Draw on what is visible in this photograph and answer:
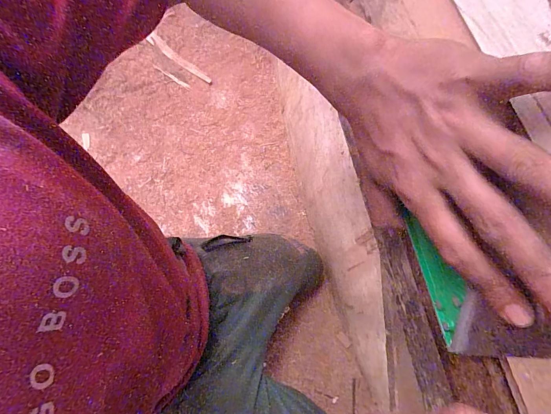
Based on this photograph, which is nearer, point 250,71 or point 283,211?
point 283,211

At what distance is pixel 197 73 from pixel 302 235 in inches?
26.56

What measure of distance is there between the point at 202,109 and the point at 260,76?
0.24 metres

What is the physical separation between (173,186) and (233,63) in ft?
1.70

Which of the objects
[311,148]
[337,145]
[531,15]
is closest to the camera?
[531,15]

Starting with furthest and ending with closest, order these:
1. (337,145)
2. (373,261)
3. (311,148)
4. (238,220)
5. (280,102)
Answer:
(280,102)
(238,220)
(311,148)
(337,145)
(373,261)

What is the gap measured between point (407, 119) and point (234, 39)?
1.13 m

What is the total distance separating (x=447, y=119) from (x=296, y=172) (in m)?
0.83

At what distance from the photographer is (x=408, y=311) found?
0.998 feet

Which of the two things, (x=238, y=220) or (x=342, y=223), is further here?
(x=238, y=220)

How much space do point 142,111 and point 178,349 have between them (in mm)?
818

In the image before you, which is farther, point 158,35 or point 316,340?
point 158,35

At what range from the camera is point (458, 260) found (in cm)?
16.9

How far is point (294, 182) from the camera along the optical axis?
0.99 m

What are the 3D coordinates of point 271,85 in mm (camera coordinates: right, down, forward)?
(-14, -424, 1094)

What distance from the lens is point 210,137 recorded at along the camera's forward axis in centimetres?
102.2

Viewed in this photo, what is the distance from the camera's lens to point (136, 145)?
0.98 m

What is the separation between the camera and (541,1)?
0.456 feet

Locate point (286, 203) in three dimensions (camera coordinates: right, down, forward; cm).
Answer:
(3.3, -1.0, 97.1)

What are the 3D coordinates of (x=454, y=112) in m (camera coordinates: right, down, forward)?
(0.093, -0.049, 0.163)

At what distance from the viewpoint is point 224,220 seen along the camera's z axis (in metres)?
0.93

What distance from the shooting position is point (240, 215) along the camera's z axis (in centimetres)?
93.9

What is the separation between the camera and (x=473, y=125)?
156 mm
